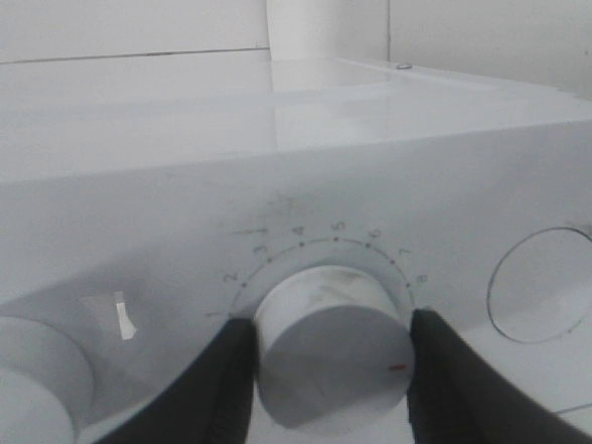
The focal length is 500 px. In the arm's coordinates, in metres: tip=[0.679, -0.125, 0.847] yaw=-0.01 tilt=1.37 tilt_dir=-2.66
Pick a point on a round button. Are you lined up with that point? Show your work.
Round button: pixel (545, 285)
Where the gripper would land if it went straight down: (323, 353)
Gap right in the image ≈ -0.006 m, after correcting for the viewing angle (in raw pixels, the point is right of the landing spot)
Gap up in the image ≈ 0.000 m
Image right, in the arm's axes = (cos(yaw), sin(yaw)) = (cos(-0.01), sin(-0.01)) = (1.000, -0.010)
Image up, in the arm's axes = (-sin(yaw), cos(yaw)) = (0.010, 1.000)
Move = gap right × image right + gap up × image up = -0.006 × (1.000, -0.010) + 0.000 × (0.010, 1.000) = (-0.006, 0.000) m
Target = tip + move = (0.679, -0.125) + (-0.006, 0.000) = (0.673, -0.125) m
Length of the move = √((-0.006)² + 0.000²) = 0.006 m
Lined up (within 0.02 m)? 0.006 < 0.02, so yes
